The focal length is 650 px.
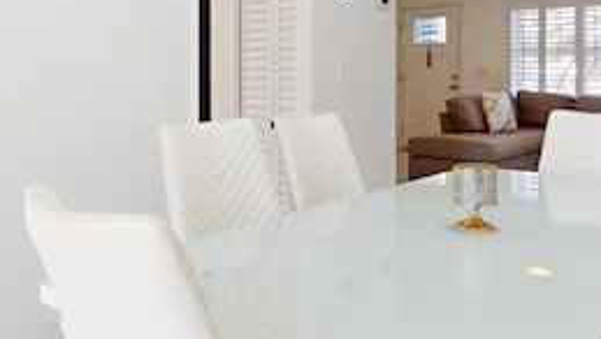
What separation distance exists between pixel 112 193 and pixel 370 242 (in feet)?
3.94

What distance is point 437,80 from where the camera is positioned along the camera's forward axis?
8180 mm

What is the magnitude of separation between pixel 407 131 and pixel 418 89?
0.60m

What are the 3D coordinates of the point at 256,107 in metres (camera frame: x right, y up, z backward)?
(-0.24, 0.35, -3.58)

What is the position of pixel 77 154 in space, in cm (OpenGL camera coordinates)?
(-76, 6, -229)

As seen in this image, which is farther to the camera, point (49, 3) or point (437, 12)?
point (437, 12)

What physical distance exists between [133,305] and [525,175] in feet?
6.43

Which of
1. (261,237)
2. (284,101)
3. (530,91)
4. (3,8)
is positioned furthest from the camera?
(530,91)

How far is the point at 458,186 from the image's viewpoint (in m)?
1.65

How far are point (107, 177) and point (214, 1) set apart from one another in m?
1.68

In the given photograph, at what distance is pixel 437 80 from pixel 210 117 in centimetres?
479

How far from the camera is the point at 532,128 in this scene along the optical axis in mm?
6762

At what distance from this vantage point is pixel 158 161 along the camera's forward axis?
8.36ft

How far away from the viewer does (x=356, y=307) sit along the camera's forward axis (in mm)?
1148

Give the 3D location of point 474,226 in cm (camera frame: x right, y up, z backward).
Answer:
(44, -14, -164)

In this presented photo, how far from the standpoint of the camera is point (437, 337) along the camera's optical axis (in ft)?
3.34

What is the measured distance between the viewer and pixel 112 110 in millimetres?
2369

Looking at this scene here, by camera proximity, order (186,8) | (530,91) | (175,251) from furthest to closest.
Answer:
(530,91), (186,8), (175,251)

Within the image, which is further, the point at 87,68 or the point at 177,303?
the point at 87,68

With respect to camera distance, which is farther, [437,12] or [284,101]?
[437,12]

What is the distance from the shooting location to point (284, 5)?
3309 millimetres

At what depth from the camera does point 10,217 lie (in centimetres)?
216

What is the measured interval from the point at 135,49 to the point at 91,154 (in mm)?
413
